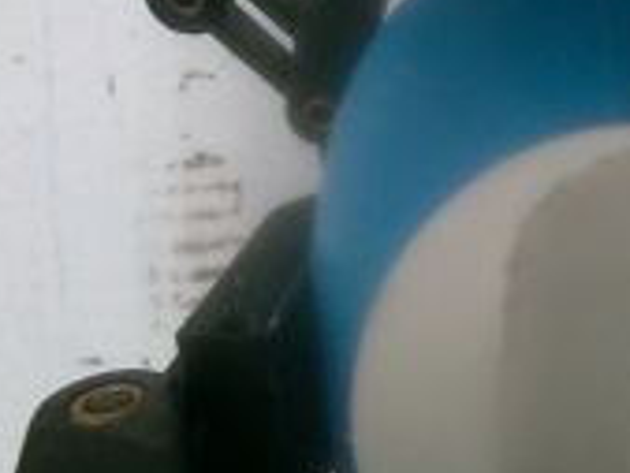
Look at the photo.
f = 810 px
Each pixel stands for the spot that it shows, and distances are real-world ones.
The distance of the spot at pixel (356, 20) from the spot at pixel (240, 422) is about 53 mm.
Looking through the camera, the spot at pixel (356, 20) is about 104 mm away.
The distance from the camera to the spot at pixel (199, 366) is 78 mm.
